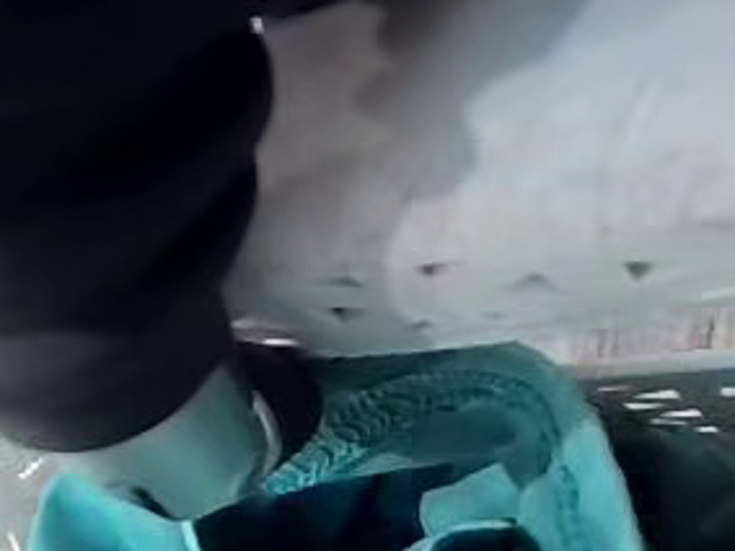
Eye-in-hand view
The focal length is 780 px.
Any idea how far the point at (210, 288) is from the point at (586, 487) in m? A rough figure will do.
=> 0.05 m
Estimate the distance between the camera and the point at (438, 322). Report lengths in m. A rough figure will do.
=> 0.09 m
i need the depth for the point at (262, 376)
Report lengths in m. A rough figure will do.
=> 0.10 m
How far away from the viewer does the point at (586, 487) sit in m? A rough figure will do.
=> 0.09 m
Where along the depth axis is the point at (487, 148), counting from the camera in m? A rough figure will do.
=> 0.06 m
